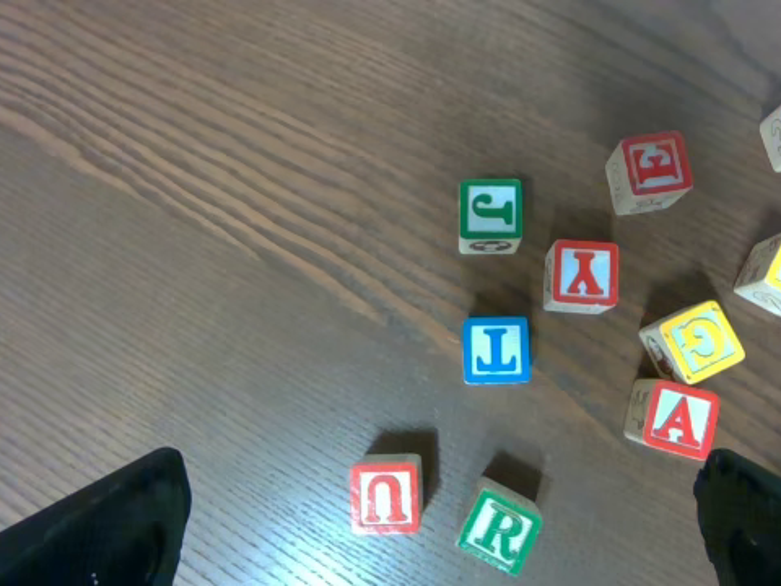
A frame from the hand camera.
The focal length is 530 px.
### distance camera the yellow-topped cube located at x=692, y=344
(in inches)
9.4 inches

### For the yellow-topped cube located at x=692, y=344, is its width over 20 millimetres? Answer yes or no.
Yes

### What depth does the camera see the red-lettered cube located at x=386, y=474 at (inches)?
9.3 inches

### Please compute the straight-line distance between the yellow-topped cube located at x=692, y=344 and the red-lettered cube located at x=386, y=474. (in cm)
15.0 centimetres

